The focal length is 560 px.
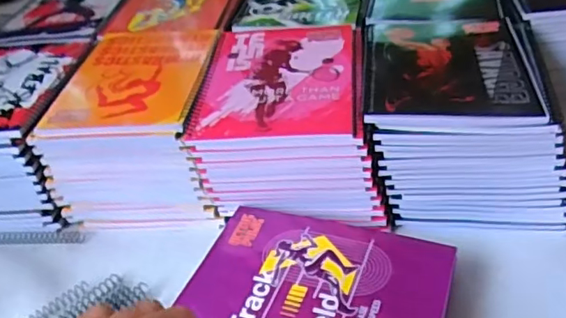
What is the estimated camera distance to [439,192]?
0.501 meters

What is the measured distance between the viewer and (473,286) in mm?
461

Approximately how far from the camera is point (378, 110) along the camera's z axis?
473 mm

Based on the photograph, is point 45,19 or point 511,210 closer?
point 511,210

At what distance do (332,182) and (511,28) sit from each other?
0.255m

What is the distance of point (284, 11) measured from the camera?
684mm

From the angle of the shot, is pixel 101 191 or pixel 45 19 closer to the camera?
pixel 101 191

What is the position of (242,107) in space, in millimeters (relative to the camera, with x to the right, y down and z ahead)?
(-37, -48, 514)

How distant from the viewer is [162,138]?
50.8 centimetres

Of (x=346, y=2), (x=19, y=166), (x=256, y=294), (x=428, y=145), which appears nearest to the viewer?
(x=256, y=294)

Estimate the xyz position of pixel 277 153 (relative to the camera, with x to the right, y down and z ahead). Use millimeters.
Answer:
(-5, -5, 490)

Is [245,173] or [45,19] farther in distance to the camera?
[45,19]

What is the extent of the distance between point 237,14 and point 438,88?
11.67 inches

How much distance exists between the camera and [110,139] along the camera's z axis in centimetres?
52.5

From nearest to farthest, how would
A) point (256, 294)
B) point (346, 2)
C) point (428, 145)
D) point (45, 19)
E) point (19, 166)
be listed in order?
point (256, 294) → point (428, 145) → point (19, 166) → point (346, 2) → point (45, 19)

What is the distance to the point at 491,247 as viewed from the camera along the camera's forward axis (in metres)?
0.495

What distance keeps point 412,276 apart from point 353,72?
0.685 ft

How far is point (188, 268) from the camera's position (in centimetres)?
51.1

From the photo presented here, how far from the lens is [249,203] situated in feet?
1.729

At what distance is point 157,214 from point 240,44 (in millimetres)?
202

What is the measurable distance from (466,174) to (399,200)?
0.063 meters

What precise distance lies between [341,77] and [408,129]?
0.095 meters

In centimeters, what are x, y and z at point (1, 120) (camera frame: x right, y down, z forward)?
(-27.6, -3.7, 54.5)
